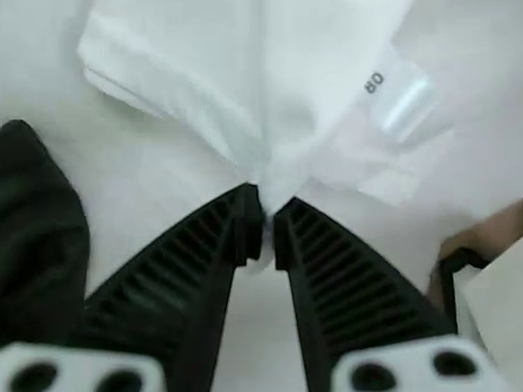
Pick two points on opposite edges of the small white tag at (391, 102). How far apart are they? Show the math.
True size ≈ 2.9 cm
Edge pixels: (374, 125), (418, 68)
Size in the image = √((418 - 374)² + (125 - 68)²) = 72 px
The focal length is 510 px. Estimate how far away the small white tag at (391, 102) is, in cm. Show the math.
Depth = focal length × true size / size in the image = 510 × 2.9 / 72 = 20.5 cm
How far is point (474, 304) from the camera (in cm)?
21.5
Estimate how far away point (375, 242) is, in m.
0.244
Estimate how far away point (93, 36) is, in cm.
19.3
